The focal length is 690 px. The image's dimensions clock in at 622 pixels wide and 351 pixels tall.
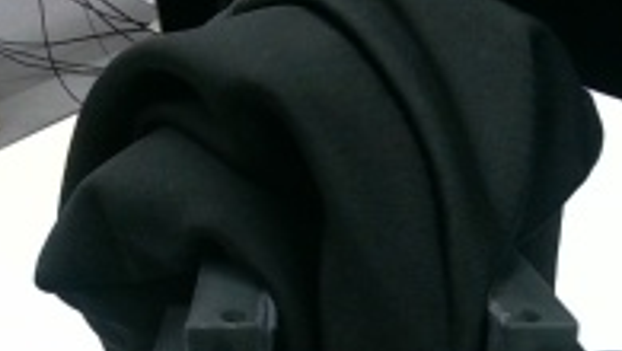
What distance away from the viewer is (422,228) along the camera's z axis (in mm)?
83

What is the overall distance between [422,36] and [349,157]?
2.2 centimetres

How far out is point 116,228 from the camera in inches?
3.86

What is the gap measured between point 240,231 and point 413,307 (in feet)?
0.08

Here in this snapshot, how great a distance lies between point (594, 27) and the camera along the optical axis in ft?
3.36

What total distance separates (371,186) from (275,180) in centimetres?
1.5

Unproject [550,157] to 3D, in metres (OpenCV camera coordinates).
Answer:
(0.034, -0.002, 0.100)

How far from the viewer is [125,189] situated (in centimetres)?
9.5

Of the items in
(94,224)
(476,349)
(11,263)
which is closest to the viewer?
(476,349)

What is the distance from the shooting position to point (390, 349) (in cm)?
8.0

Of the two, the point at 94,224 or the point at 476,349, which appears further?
the point at 94,224

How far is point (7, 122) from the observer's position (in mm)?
1758

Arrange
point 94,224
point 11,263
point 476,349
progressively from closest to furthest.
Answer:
point 476,349 < point 94,224 < point 11,263

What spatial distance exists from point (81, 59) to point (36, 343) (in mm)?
1821

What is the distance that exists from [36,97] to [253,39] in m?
1.93

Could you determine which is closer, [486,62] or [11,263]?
[486,62]

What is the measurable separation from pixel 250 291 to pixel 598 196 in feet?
1.20

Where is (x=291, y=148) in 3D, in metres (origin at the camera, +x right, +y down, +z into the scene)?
(-0.003, -0.003, 0.090)

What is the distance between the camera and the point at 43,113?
179.6cm

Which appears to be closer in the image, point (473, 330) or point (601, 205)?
point (473, 330)

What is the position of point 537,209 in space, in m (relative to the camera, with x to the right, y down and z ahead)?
(0.032, 0.005, 0.098)

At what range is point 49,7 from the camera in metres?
2.23

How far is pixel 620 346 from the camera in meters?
0.32
